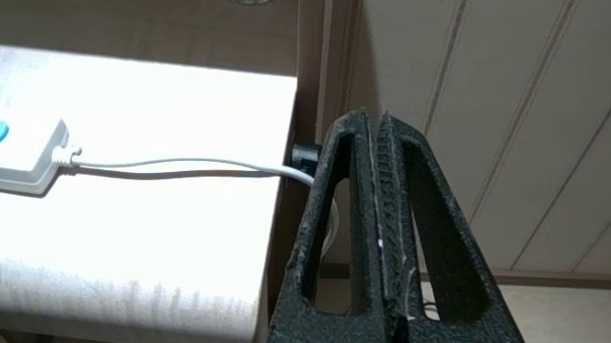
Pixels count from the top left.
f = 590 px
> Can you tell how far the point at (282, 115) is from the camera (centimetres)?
about 43.4 cm
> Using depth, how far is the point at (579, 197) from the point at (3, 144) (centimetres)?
about 79.2 cm
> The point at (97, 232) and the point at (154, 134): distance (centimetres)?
about 8.5 cm
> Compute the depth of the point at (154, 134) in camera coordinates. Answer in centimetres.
about 42.6 cm
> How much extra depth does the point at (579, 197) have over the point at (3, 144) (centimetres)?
about 50.7 cm
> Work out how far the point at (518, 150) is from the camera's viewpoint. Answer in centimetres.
about 82.0 cm
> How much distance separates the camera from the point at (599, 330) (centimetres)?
about 108.4 cm
